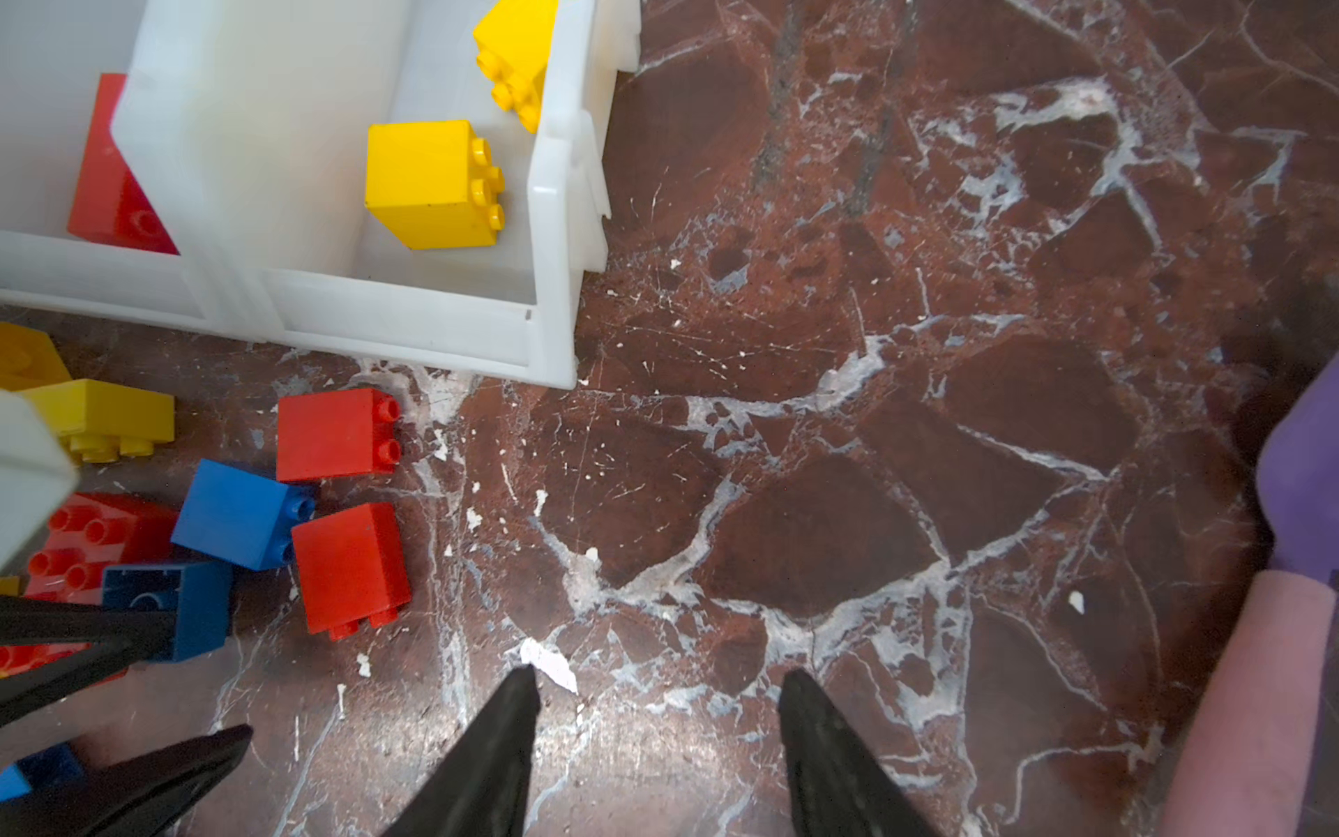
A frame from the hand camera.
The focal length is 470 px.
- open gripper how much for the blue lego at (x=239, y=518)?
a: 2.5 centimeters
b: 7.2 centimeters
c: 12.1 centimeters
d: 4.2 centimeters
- d
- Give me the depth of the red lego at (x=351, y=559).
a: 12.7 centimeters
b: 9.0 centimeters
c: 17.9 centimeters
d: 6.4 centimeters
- c
